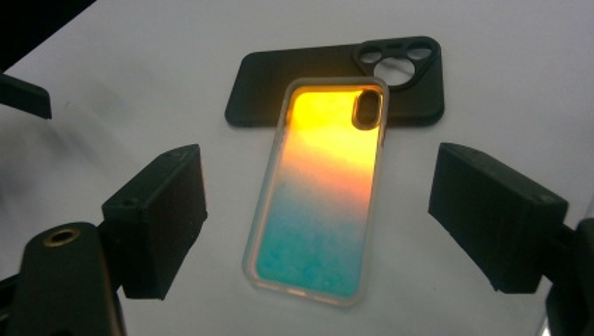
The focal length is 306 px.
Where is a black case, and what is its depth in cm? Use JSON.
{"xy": [296, 67], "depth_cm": 25.1}
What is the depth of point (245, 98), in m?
0.25
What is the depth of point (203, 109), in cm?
26.9
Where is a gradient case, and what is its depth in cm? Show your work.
Pixel: (322, 189)
Endpoints: (300, 296), (330, 78)
Size in pixels = sqrt((330 - 300)^2 + (296 - 78)^2) = 220 px
Real size ≈ 15.2 cm
Depth = focal length * real size / size in pixels = 306 * 15.2 / 220 = 21.1 cm
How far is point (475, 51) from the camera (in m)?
0.23
